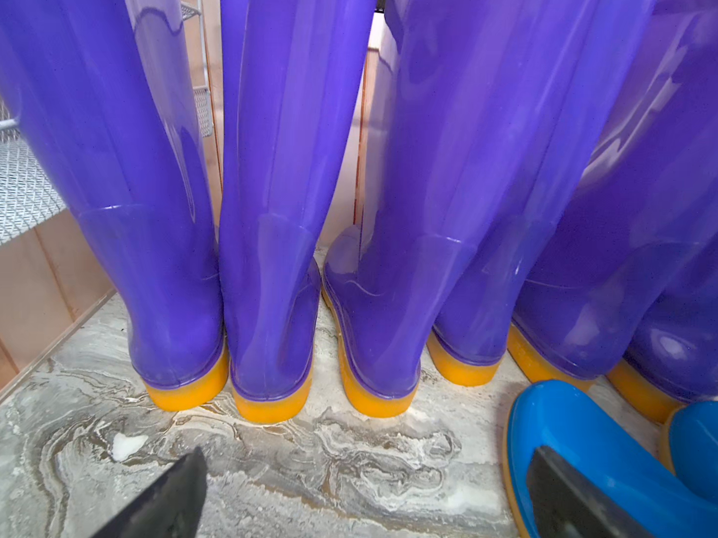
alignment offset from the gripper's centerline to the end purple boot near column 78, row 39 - left: 0.10 m and up: 0.10 m
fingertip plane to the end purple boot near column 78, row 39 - 0.08 m
